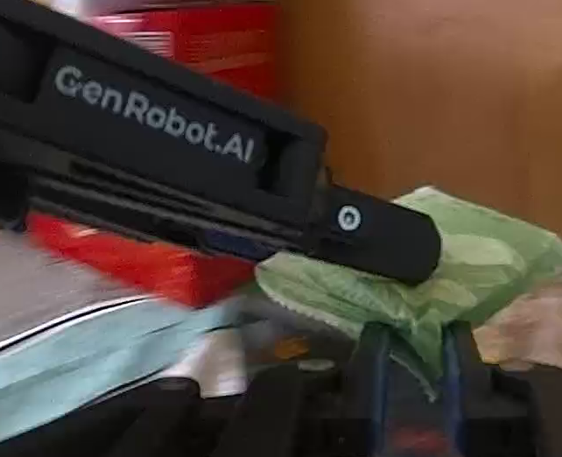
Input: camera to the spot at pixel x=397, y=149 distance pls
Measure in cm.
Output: roughly 41.3 cm
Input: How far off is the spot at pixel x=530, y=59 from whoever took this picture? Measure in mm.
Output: roughly 332 mm
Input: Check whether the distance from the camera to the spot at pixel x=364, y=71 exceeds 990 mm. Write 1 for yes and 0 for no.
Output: 0
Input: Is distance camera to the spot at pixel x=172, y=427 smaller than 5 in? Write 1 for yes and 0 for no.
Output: 1
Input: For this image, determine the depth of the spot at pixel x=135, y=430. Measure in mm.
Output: roughly 78 mm
